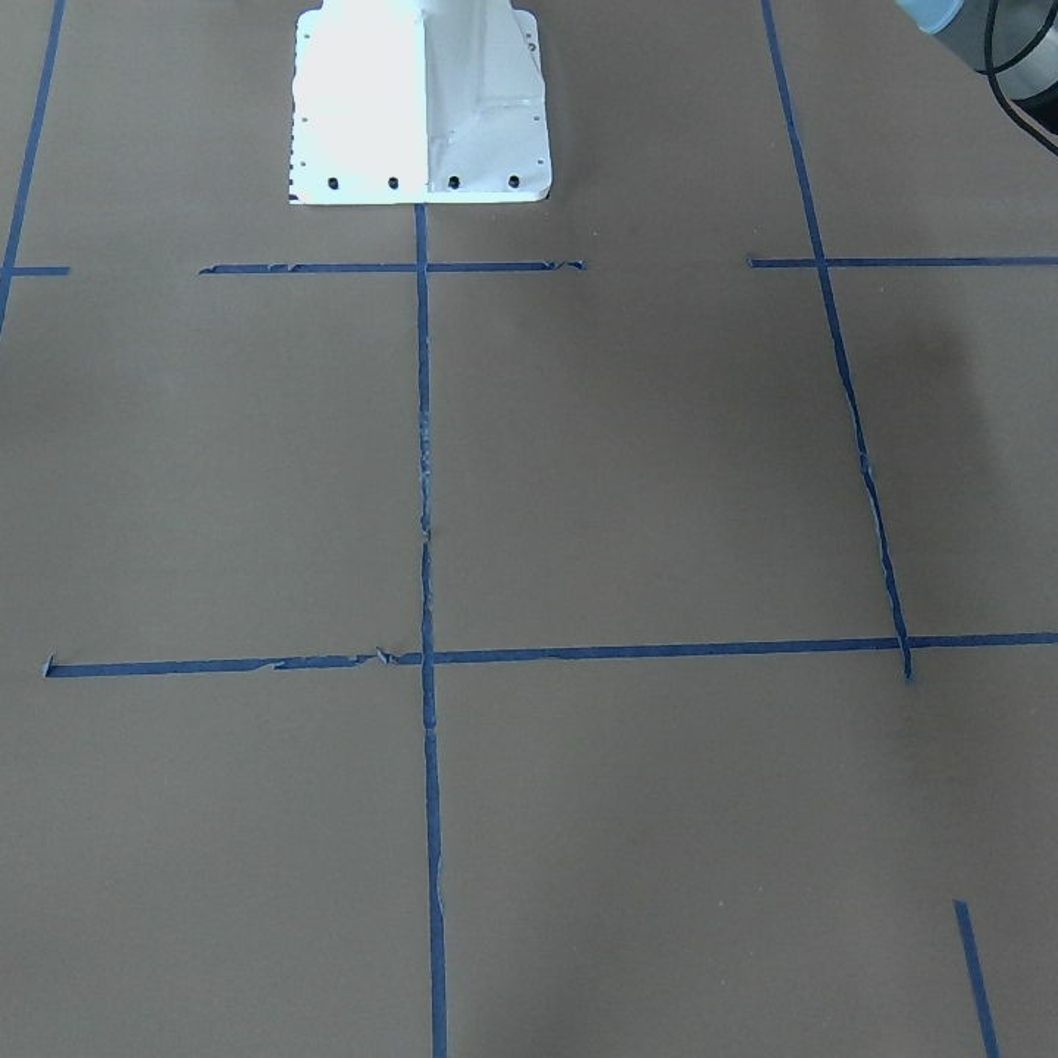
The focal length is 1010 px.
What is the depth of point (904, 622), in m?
0.87
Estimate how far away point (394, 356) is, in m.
0.95
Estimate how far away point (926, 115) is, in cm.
111.2
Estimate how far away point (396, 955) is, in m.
0.74
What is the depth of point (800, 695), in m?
0.84
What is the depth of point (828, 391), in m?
0.96
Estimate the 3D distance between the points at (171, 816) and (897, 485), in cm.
68.1
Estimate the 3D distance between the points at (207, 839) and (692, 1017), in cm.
38.1
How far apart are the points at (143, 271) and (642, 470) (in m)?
0.52
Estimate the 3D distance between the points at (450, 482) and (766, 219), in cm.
44.2
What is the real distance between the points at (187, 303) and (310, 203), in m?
0.16
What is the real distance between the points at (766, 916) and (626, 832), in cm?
11.9
